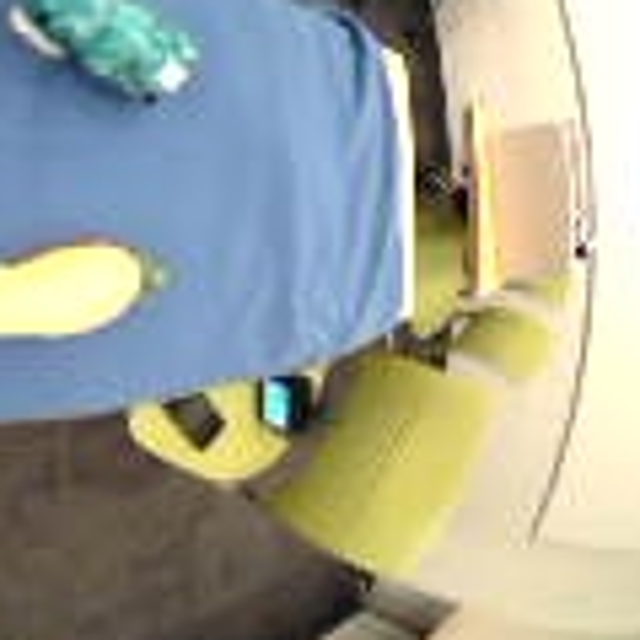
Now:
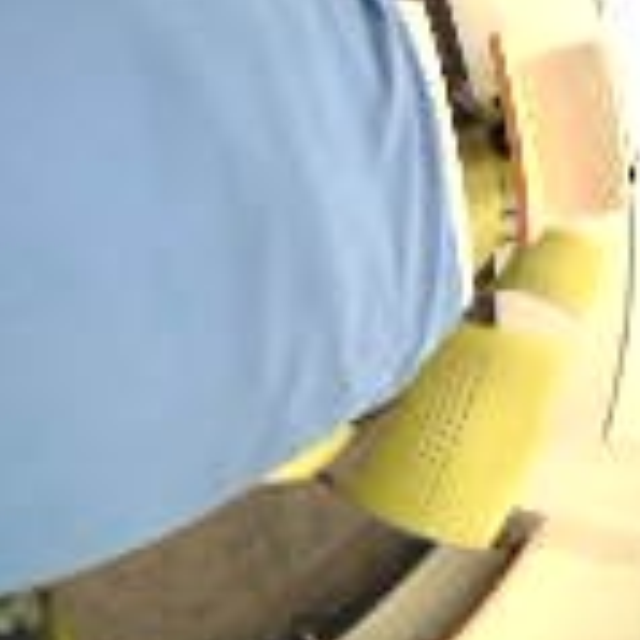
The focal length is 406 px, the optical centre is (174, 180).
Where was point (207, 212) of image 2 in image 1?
[199, 130]
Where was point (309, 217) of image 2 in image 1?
[275, 168]
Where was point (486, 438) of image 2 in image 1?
[418, 476]
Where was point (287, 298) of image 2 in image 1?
[248, 221]
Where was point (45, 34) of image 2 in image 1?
out of view
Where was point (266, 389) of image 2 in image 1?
[218, 292]
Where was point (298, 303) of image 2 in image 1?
[256, 230]
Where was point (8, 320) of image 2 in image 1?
[43, 147]
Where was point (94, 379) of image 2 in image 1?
[90, 218]
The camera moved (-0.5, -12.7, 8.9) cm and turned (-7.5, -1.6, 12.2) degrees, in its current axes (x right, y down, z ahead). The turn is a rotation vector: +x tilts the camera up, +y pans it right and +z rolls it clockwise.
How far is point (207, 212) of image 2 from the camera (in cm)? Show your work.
Match in image 1: (199, 130)
Lens distortion: small
With the camera's turn undone = (199, 130) rotated by (7.5, 1.6, -12.2) degrees = (194, 70)
Disparity in y = 70 - 212 = -142 px
Pixels from centre = 70 - 180 = -110 px
Depth = (focal length * move down - pixels from centre * move ahead) / disparity = (406 * (-12.7) - (-110) * 8.9) / (-142) = (-5156.2 - (-979)) / (-142) = -4177.2 / (-142) = 29.4 cm
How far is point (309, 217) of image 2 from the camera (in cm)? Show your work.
Match in image 1: (275, 168)
Lens distortion: small
With the camera's turn undone = (275, 168) rotated by (7.5, 1.6, -12.2) degrees = (278, 91)
Disparity in y = 91 - 217 = -126 px
Pixels from centre = 91 - 180 = -89 px
Depth = (focal length * move down - pixels from centre * move ahead) / disparity = (406 * (-12.7) - (-89) * 8.9) / (-126) = (-5156.2 - (-792.1)) / (-126) = -4364.1 / (-126) = 34.6 cm
